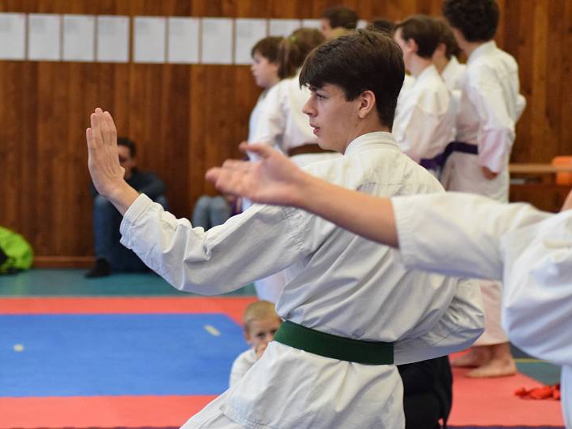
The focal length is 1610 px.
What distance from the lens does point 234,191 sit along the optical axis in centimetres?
281

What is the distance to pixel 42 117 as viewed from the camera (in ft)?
49.4

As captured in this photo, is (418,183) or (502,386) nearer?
(418,183)

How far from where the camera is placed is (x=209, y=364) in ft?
30.1

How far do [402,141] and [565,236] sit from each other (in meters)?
6.38

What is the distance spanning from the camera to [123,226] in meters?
3.93

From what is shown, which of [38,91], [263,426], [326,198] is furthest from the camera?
[38,91]

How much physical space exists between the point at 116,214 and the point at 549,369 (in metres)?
5.86

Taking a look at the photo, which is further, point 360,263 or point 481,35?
point 481,35

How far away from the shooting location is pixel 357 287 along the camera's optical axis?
380cm

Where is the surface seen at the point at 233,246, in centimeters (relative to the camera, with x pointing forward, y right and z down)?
(381, -12, 8)

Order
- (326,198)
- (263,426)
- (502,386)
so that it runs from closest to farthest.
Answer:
(326,198), (263,426), (502,386)

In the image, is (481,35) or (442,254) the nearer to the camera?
(442,254)

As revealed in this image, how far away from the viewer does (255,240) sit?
380cm

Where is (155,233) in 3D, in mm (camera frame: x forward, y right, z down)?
(3852, -312, 45)

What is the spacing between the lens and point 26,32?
14950 millimetres

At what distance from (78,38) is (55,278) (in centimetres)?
239

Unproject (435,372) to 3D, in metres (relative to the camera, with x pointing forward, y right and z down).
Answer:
(5.61, 0.52, 0.55)

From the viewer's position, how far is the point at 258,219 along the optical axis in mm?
3771

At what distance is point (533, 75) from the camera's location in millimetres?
15661

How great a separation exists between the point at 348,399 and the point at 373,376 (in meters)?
0.11

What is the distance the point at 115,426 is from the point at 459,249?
178 inches

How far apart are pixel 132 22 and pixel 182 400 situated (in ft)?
25.4
